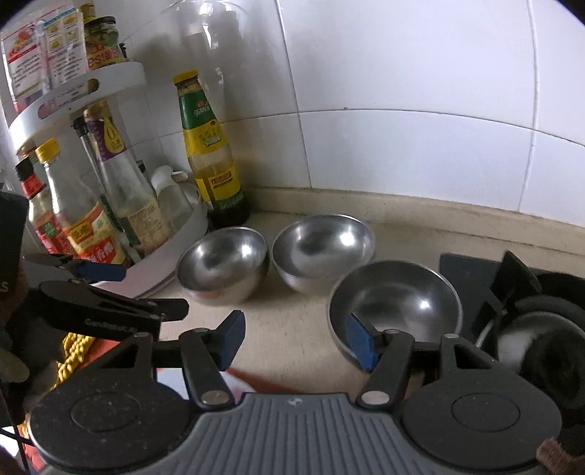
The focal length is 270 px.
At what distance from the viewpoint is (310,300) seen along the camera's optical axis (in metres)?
0.288

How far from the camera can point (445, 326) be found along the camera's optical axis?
188 mm

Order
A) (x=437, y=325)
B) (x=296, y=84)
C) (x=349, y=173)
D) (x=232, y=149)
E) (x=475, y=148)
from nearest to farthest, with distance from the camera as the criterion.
1. (x=437, y=325)
2. (x=475, y=148)
3. (x=296, y=84)
4. (x=349, y=173)
5. (x=232, y=149)

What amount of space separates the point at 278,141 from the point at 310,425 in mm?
393

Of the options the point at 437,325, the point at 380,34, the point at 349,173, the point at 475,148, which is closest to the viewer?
the point at 437,325

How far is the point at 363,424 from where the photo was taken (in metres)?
0.048

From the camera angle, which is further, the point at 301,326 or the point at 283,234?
the point at 283,234

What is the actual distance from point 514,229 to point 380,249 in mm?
201

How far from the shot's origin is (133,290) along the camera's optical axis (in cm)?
31.8

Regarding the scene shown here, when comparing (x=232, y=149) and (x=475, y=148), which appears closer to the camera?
(x=475, y=148)

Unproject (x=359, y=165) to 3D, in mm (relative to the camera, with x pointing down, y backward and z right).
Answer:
(-122, -356, 93)

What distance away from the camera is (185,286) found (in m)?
0.278

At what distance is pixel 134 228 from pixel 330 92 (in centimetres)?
30.5

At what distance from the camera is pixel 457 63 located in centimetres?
21.3

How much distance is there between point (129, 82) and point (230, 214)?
25.8 centimetres

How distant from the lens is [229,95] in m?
0.362

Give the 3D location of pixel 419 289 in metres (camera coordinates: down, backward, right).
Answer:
(0.032, -0.224, 0.113)

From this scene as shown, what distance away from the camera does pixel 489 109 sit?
0.742ft

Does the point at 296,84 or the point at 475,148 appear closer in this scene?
the point at 475,148

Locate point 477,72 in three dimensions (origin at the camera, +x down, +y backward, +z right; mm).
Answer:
(-210, -207, 214)

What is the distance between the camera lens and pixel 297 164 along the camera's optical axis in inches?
15.63

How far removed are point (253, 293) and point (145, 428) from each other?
27.1 cm

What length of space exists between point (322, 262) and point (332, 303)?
98 mm
